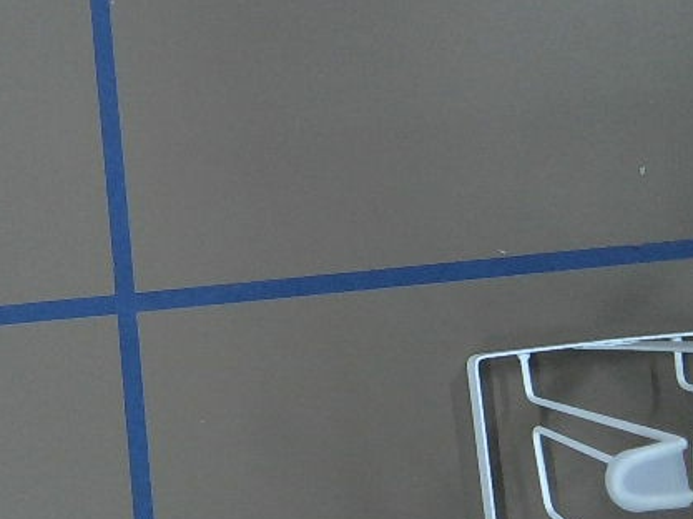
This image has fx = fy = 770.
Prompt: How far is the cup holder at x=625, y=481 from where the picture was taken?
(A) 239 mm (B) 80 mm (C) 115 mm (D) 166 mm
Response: A

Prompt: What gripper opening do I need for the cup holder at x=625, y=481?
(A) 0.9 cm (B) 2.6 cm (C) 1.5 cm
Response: B

